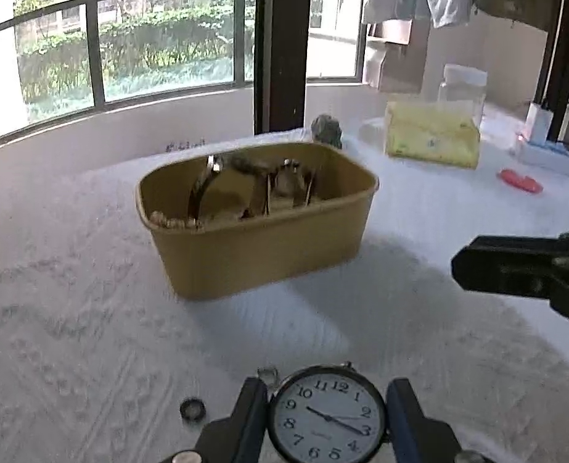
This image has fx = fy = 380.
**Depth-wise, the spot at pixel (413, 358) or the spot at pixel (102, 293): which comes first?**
spot at pixel (413, 358)

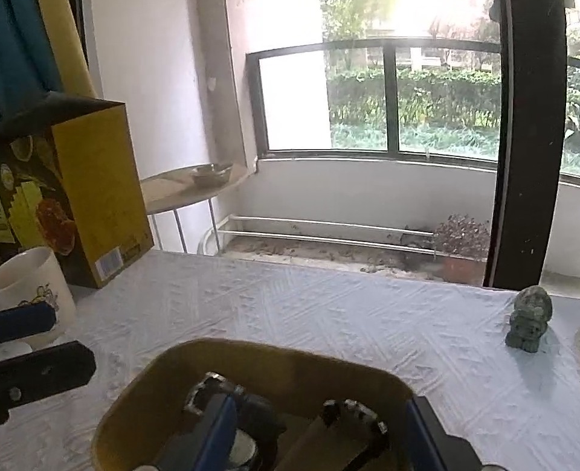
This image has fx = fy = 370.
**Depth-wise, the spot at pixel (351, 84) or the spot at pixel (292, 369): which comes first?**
spot at pixel (292, 369)

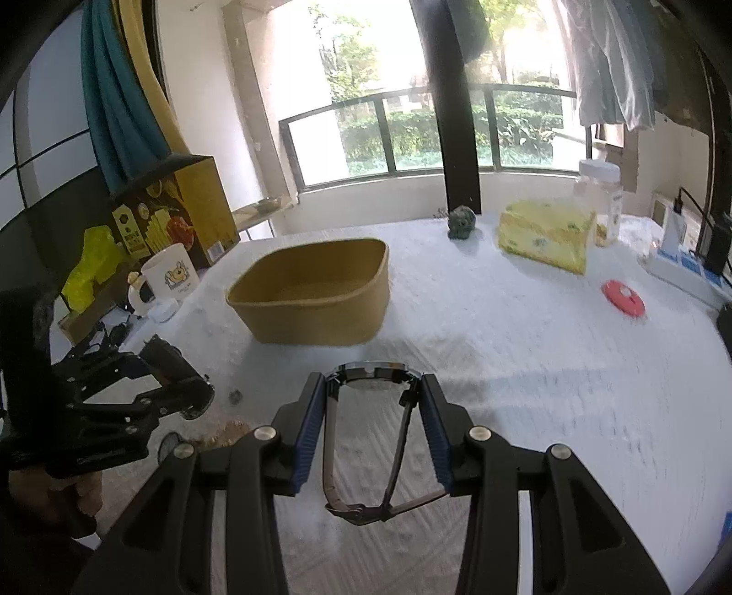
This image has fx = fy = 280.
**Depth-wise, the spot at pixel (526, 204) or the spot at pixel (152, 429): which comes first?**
spot at pixel (152, 429)

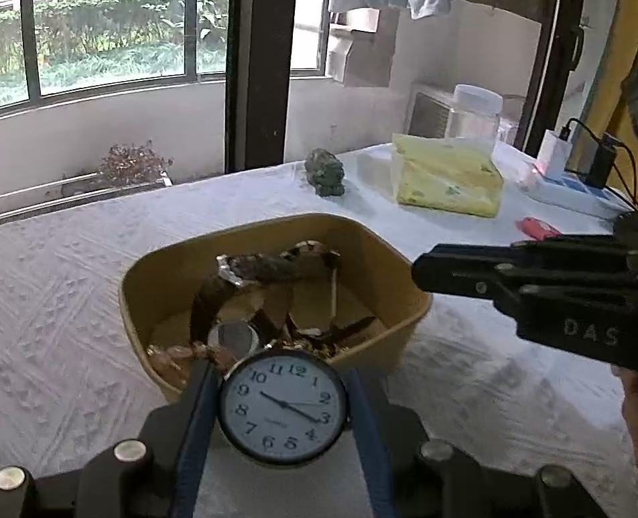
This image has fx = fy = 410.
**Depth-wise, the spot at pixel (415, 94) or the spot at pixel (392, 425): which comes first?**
spot at pixel (392, 425)

